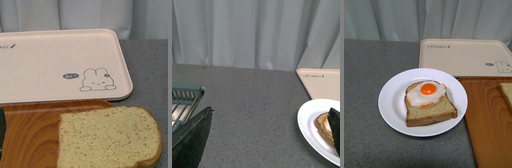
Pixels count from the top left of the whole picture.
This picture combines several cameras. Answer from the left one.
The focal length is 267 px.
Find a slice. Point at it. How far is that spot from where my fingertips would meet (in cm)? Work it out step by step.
Where the fingertips would meet: pixel (108, 114), depth ≈ 10.0 cm
Slice: pixel (106, 144), depth ≈ 35.4 cm
Forward = object depth − fingertip depth = 35.4 − 10.0 = 25.4 cm
Right of the fingertips ≈ 1.7 cm
Down from the fingertips ≈ 9.9 cm
Total distance = √(forward² + right² + down²) = √(25.4² + 1.7² + 9.9²) = 27.3 cm
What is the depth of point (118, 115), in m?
0.397
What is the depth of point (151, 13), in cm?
65.9
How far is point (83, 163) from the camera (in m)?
0.337
